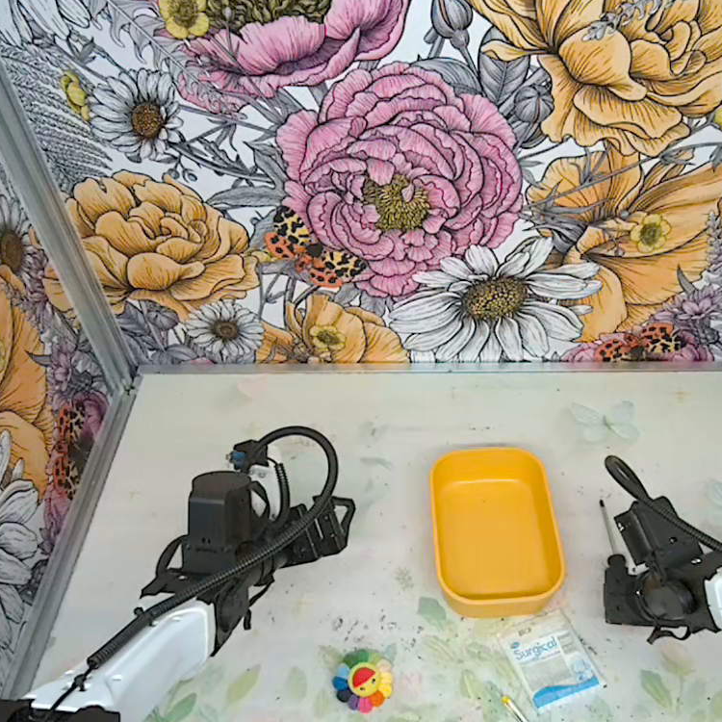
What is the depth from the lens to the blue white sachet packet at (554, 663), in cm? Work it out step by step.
Opposite edges: (535, 626), (572, 700)
Physical size ≈ 9.8 cm
Size in pixels = √((572 − 535)² + (700 − 626)²) = 83 px
Focal length ≈ 730 px
Depth = focal length × physical size / size in pixels = 730 × 9.8 / 83 = 86.2 cm
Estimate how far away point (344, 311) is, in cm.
119.4
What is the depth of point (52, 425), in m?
1.06
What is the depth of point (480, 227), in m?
1.07
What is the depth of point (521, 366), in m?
1.29
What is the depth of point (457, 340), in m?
1.24
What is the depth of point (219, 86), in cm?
91.9
